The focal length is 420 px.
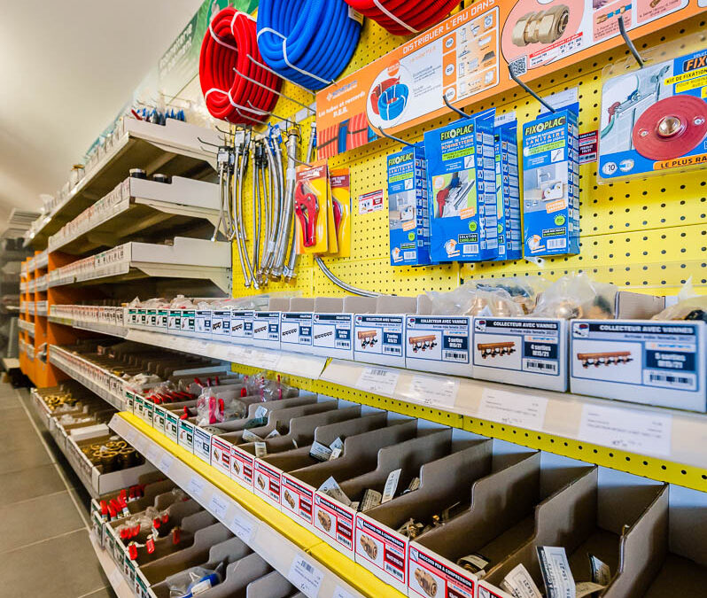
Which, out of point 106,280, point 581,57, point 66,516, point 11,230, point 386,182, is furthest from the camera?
point 11,230

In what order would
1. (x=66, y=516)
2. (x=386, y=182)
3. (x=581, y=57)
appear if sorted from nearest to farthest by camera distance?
(x=581, y=57), (x=386, y=182), (x=66, y=516)

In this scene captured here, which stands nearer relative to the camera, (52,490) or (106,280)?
(52,490)

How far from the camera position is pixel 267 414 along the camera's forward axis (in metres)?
1.44

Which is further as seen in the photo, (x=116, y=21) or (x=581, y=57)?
(x=116, y=21)

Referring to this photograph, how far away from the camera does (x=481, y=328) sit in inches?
25.0

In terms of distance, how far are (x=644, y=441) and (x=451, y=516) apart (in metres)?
0.53

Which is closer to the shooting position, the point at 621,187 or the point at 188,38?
the point at 621,187

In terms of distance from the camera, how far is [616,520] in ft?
2.80

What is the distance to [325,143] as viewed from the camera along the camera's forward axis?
5.14ft

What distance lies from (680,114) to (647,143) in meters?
0.06

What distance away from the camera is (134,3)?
2912 millimetres

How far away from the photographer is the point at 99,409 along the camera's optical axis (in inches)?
144

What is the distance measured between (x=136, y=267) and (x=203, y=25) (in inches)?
74.9

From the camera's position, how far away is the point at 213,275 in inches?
93.7

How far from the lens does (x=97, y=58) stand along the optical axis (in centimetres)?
373

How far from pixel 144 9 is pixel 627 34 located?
337cm

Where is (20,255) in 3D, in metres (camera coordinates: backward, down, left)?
(-8.77, -0.91, 6.97)

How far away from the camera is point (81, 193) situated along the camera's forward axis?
3527mm

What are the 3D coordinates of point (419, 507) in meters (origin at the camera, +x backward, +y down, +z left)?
(-0.85, 0.42, -0.13)

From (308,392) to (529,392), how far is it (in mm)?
1328

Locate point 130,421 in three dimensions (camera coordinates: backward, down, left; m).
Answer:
(-1.93, 0.56, 1.03)

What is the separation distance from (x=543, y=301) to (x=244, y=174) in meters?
1.90
